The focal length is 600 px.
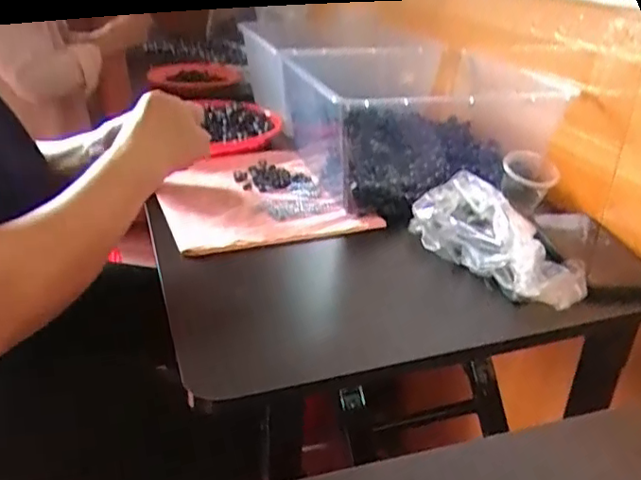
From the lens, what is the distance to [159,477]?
671mm

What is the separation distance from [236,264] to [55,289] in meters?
0.181

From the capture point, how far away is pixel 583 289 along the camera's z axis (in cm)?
57.2

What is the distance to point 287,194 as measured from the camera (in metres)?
0.771

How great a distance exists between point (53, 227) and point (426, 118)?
570mm

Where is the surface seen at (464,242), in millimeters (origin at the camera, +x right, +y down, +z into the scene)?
(144, 2, 597)

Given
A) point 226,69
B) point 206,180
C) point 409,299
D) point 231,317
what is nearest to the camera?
point 231,317

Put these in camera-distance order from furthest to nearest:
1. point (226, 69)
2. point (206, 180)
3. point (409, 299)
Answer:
1. point (226, 69)
2. point (206, 180)
3. point (409, 299)

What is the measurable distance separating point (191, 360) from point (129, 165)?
0.258 meters

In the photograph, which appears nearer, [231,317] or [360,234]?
[231,317]

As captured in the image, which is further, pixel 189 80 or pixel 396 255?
pixel 189 80

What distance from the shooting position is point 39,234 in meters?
0.520

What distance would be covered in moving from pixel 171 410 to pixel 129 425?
48mm

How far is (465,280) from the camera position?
642 mm

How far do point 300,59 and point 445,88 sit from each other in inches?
10.35

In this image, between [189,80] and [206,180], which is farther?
[189,80]

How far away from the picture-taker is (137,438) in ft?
2.005

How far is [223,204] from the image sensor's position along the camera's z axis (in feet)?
2.346

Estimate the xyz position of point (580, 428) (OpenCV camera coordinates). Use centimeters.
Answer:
(17.8, 12.9, 41.0)

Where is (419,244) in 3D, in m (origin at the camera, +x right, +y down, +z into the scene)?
(0.109, 0.005, 0.659)

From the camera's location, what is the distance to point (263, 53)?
104.7 centimetres

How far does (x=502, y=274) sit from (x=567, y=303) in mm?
64

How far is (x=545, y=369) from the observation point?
2.408 ft
